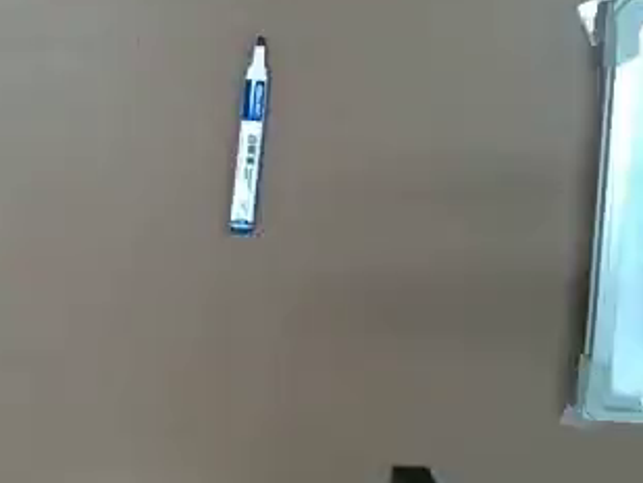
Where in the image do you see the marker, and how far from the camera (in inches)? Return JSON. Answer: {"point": [246, 142], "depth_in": 22.0}
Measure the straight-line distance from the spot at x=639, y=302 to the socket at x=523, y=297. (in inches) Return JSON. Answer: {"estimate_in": null}
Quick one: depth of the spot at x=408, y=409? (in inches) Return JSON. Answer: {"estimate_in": 24.1}
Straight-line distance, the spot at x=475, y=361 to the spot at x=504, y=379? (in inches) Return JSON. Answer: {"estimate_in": 1.0}
